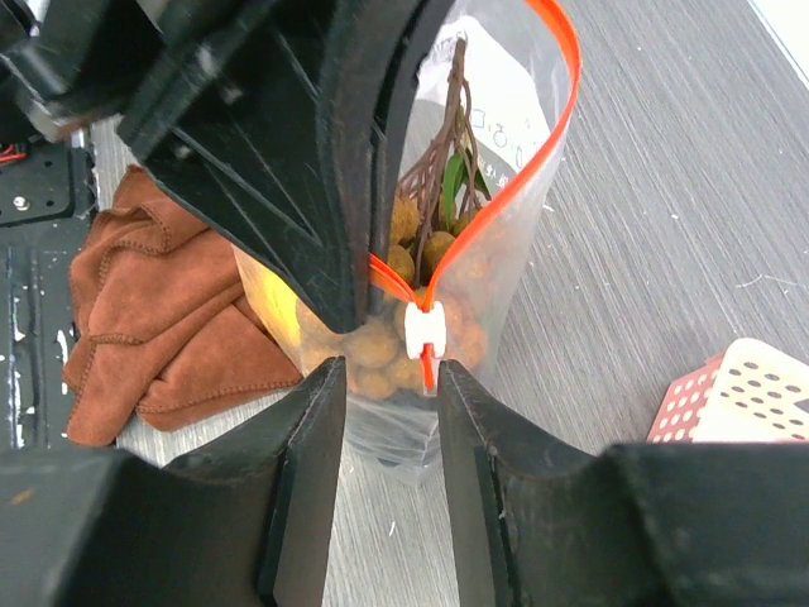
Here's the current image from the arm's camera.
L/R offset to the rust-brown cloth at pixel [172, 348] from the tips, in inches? left: 6.0 inches
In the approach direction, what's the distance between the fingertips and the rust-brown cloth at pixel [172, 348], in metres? 0.115 metres
